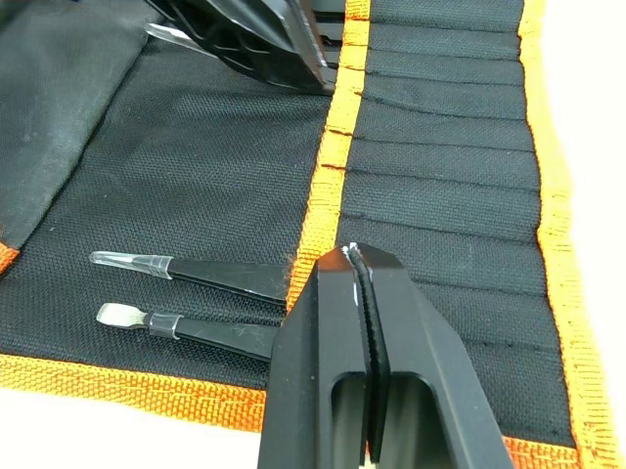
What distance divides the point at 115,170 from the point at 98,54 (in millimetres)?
55

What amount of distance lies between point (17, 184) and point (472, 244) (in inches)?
5.60

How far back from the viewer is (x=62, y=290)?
107 mm

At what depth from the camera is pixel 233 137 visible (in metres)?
0.13

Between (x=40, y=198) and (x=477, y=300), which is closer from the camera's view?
(x=477, y=300)

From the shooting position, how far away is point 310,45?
0.416 feet

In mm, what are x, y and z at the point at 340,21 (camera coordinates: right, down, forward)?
(12, -89, 160)

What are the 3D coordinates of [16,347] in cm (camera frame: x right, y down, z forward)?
(-7.9, 3.1, 10.1)

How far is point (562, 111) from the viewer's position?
13.2cm

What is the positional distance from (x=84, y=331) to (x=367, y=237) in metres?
0.08

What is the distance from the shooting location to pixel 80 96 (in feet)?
0.46

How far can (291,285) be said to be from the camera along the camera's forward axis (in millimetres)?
102

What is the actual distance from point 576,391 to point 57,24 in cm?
21.1

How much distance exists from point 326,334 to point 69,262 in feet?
0.29

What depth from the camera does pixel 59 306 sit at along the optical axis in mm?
105

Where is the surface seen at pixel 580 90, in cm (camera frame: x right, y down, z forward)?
(9.9, -5.2, 13.8)

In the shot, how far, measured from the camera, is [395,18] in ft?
0.52

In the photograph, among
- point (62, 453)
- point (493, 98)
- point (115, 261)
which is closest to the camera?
point (62, 453)

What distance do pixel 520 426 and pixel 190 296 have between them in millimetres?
86

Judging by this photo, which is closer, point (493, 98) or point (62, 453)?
point (62, 453)

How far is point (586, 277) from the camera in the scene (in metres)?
0.10

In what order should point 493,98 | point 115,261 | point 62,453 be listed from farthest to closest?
point 493,98, point 115,261, point 62,453

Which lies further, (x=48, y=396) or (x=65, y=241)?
(x=65, y=241)
